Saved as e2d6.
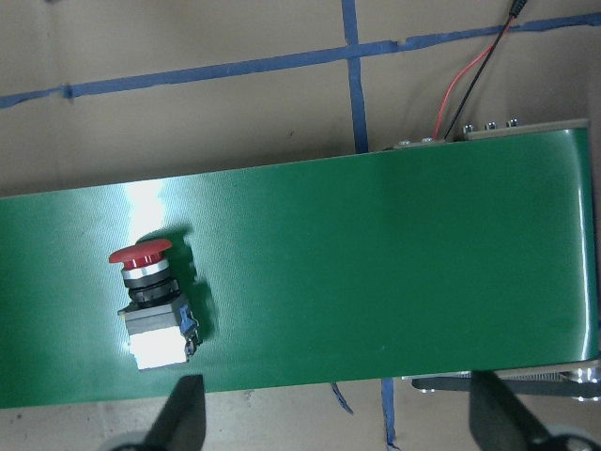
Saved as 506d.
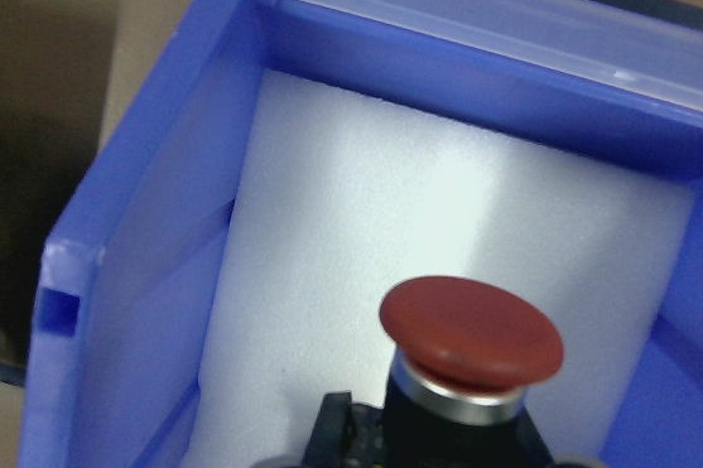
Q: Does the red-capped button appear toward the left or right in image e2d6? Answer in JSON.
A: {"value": "left"}
